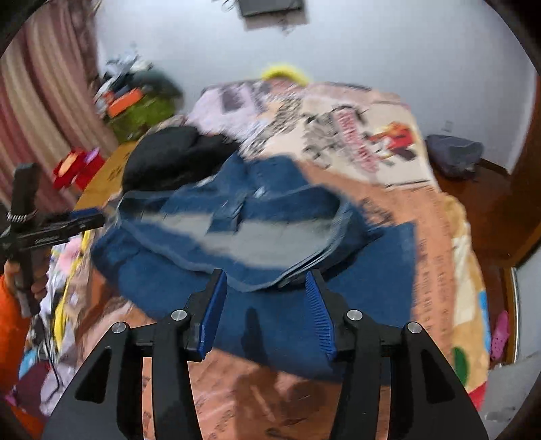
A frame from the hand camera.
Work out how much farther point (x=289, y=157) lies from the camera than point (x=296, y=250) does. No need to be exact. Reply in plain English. Roughly 9 centimetres.
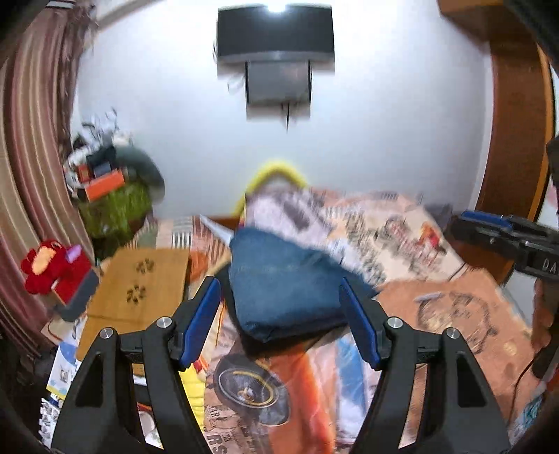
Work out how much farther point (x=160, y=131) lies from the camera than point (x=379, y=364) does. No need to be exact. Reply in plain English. Roughly 116 centimetres.
